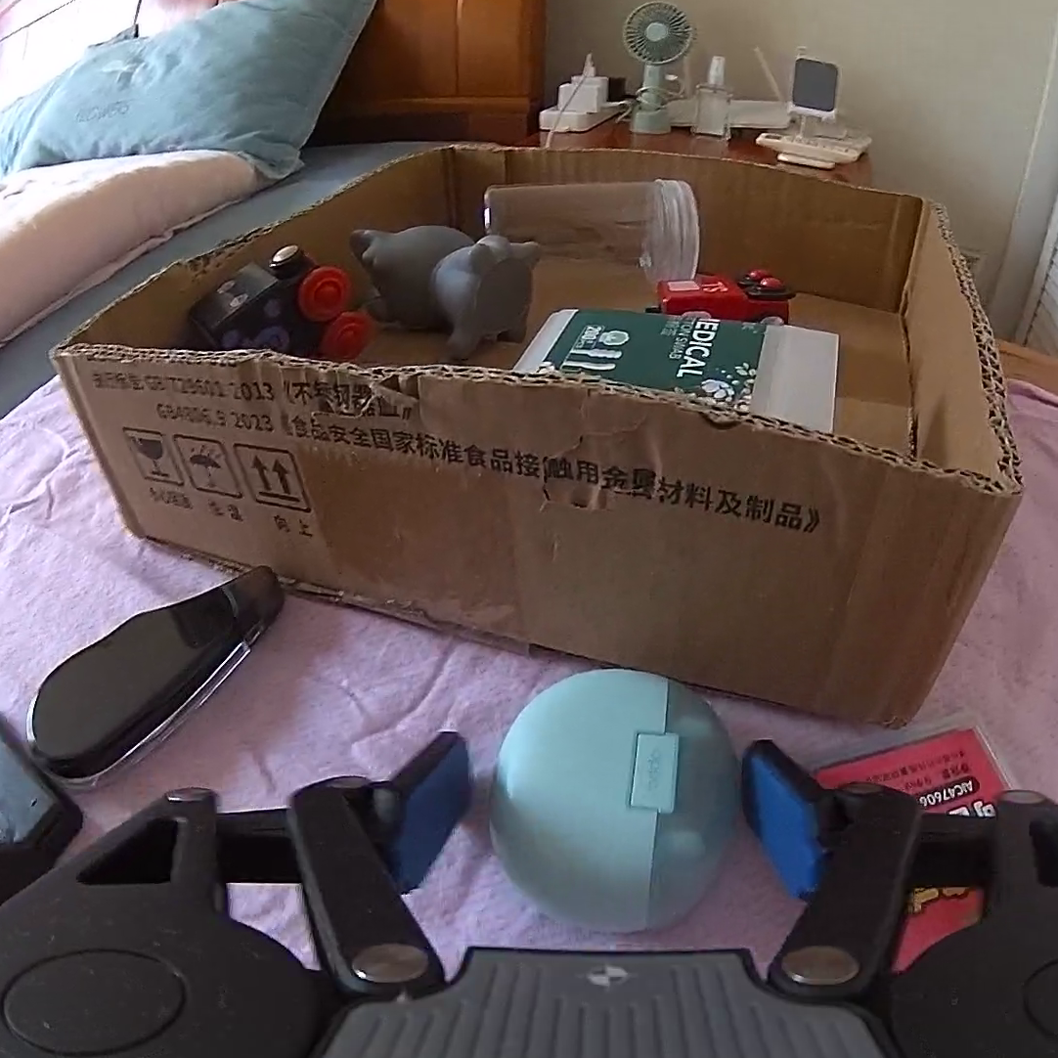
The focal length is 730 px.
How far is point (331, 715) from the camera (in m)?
0.171
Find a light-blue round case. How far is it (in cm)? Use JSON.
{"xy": [618, 827], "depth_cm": 11.9}
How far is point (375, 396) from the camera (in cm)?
13.8
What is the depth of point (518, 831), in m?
0.121
